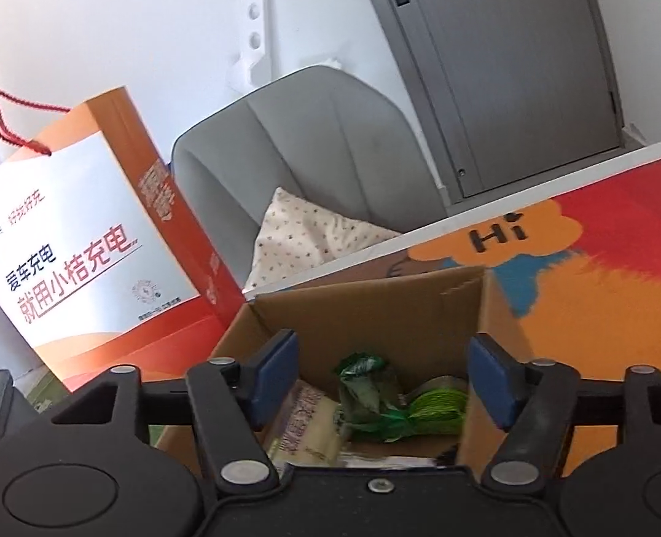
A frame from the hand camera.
What's the distance from my viewpoint to the surface at (x=629, y=8)? Measure in cm.
114.0 centimeters
Please give distance of the surface at (x=186, y=289) from the surface at (x=283, y=66). Measure in cm.
155.5 centimeters
Less than 200 centimeters between the lens and the surface at (x=505, y=5)?
Yes
